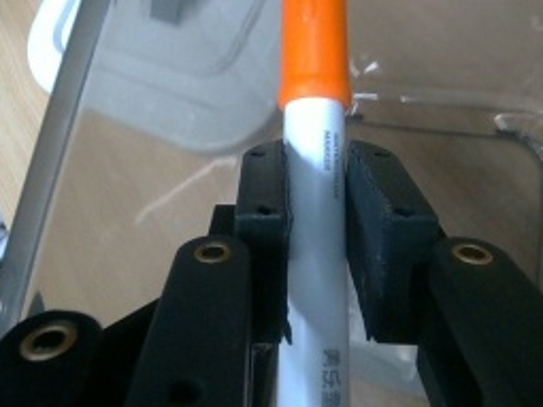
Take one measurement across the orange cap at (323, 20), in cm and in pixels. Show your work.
Actual size: about 1.4 cm
Opposite edges: (282, 20), (346, 20)
Size in the image = 346 - 282 = 64 px
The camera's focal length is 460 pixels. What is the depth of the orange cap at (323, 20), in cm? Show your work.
Distance from the camera = focal length * actual size / size in the image = 460 * 1.4 / 64 = 10.1 cm
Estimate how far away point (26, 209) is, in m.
0.099
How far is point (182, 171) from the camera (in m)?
0.239
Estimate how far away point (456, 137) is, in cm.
20.4
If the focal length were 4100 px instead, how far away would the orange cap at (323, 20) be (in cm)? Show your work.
Distance from the camera = focal length * actual size / size in the image = 4100 * 1.4 / 64 = 89.7 cm
